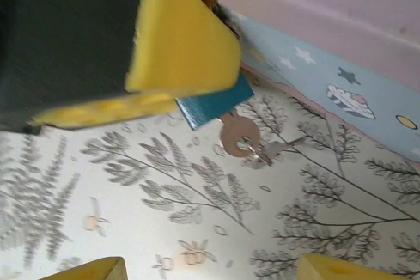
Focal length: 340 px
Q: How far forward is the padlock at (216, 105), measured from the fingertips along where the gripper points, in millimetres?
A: 35 millimetres
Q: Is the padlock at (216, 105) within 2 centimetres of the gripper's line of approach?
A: No
